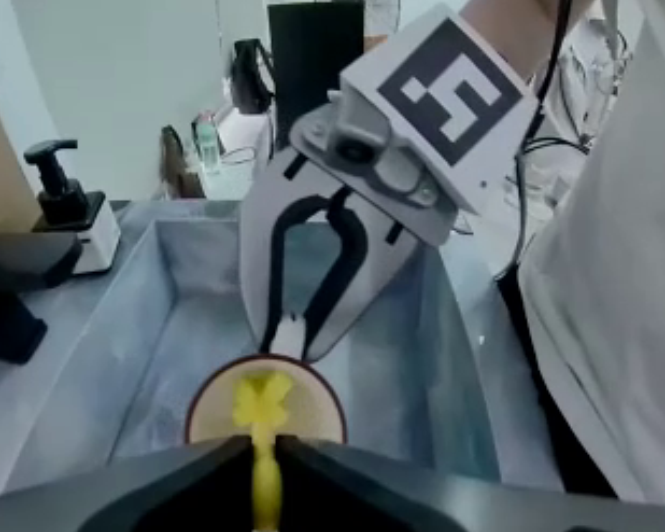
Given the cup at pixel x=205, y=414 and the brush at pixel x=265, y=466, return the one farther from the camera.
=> The cup
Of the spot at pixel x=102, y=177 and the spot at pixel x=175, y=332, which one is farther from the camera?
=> The spot at pixel x=102, y=177
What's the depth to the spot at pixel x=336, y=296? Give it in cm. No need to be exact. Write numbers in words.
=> Eighteen centimetres
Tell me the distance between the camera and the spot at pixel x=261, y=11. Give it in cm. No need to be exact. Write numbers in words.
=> Two hundred sixty-eight centimetres
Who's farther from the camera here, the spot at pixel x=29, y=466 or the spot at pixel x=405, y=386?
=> The spot at pixel x=405, y=386
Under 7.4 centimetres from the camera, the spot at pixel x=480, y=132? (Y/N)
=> N
